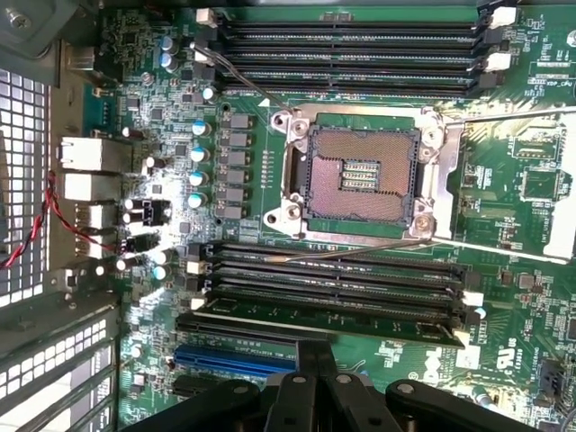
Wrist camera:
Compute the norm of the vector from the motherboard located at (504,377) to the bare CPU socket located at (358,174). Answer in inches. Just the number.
5.5
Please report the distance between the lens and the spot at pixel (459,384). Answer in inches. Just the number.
7.8
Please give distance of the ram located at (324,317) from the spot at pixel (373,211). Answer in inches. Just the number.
2.5
